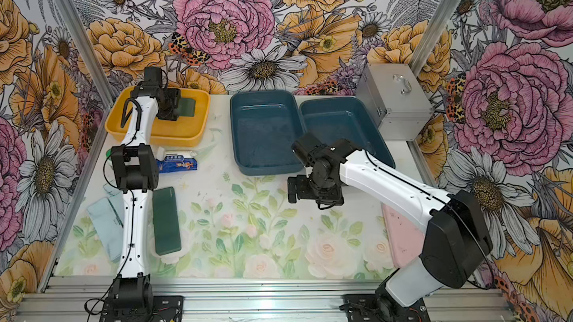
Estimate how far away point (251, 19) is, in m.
1.012
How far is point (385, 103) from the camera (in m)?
1.010
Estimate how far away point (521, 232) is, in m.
0.728
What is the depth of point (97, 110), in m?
1.189
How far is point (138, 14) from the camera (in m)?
0.992
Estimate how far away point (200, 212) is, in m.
0.932
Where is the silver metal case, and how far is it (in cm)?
(391, 93), 104.7 cm
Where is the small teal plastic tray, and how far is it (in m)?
(252, 111), 1.176 m
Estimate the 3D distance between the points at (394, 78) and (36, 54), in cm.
114.4
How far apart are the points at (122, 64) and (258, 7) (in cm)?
55.8
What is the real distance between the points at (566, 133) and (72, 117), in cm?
130.7
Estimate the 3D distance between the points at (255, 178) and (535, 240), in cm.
70.9
